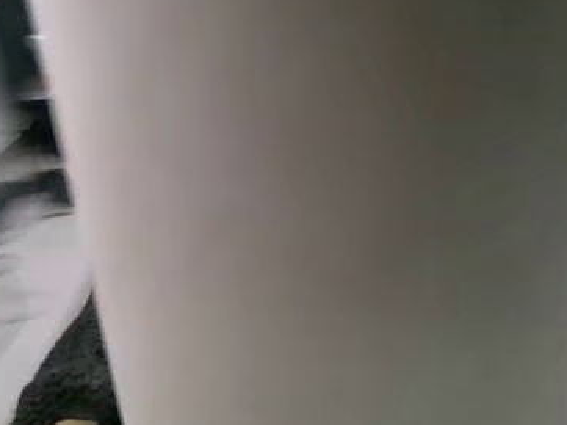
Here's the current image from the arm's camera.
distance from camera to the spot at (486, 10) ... 0.045 metres
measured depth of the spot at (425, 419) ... 0.059 metres
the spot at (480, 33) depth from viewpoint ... 0.045 metres
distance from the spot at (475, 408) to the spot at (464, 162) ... 0.024 metres
